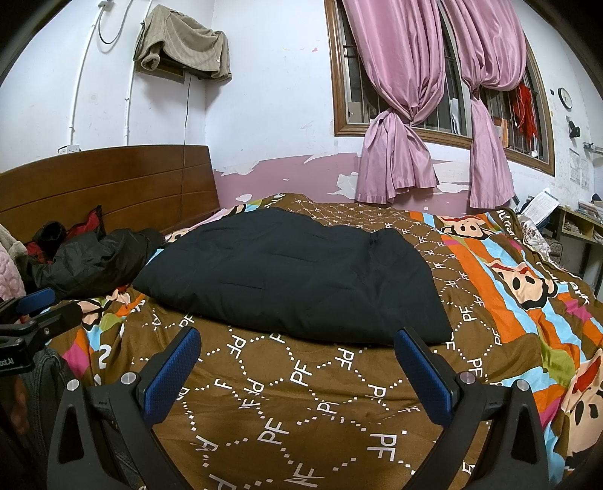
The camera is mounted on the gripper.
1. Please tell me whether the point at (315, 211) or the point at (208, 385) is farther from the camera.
the point at (315, 211)
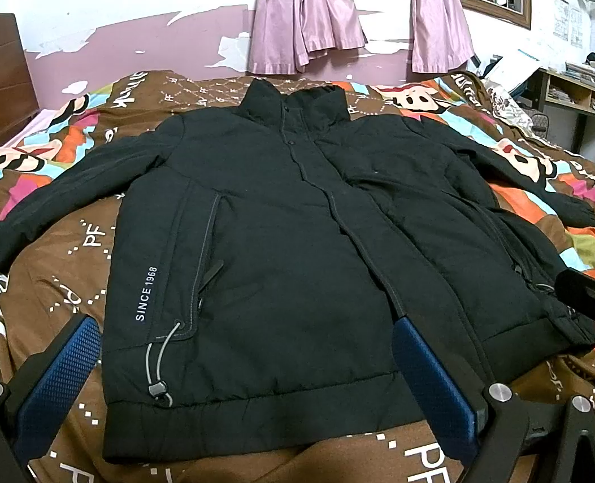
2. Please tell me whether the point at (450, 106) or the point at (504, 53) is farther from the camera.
the point at (504, 53)
